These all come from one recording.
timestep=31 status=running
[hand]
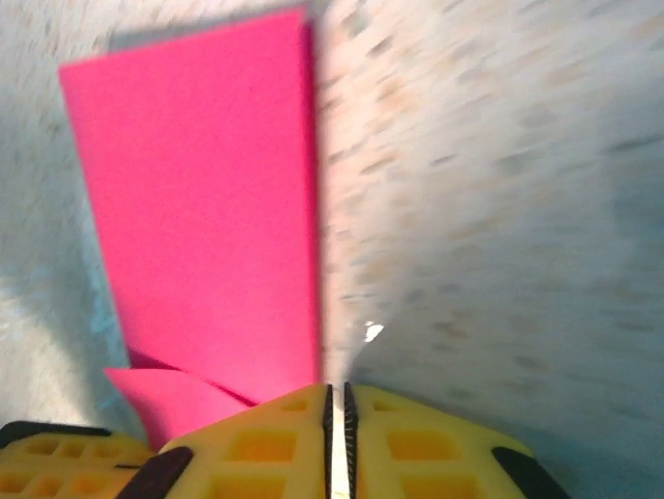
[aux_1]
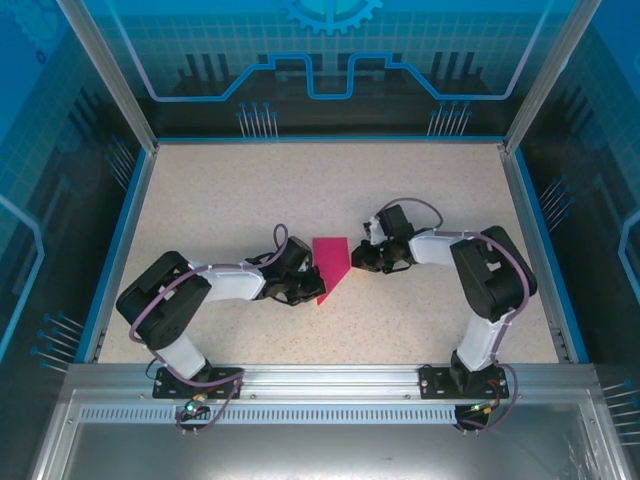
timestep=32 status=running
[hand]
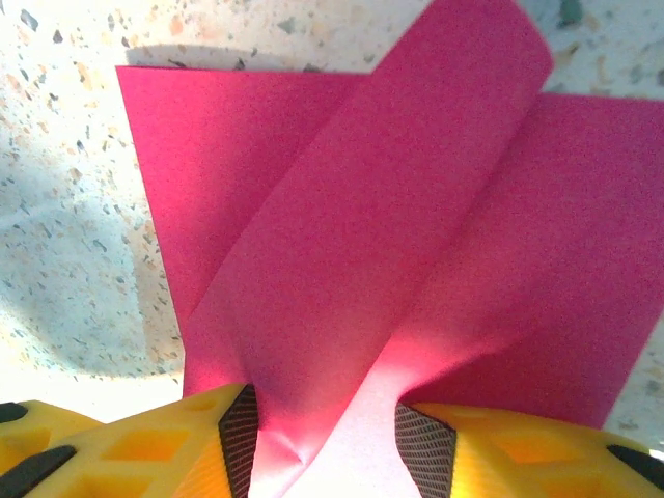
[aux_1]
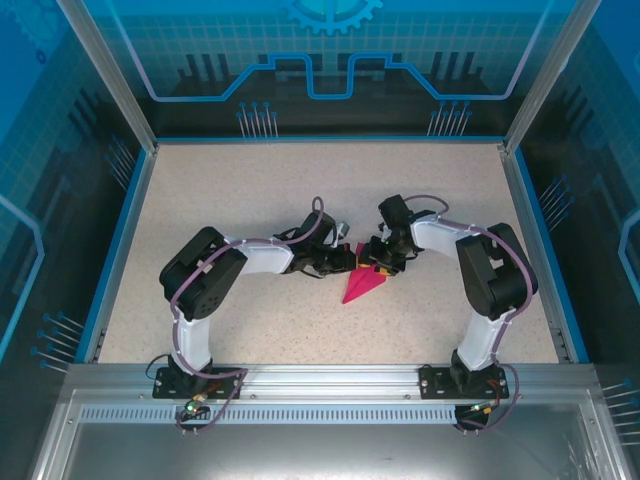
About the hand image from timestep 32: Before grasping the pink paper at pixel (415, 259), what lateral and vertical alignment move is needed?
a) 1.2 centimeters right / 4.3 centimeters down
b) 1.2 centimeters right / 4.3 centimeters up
b) 1.2 centimeters right / 4.3 centimeters up
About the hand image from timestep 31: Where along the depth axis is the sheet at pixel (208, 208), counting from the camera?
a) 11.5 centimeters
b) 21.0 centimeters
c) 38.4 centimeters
a) 11.5 centimeters
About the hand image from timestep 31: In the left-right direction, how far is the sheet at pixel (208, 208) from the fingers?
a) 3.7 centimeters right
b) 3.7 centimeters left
b) 3.7 centimeters left
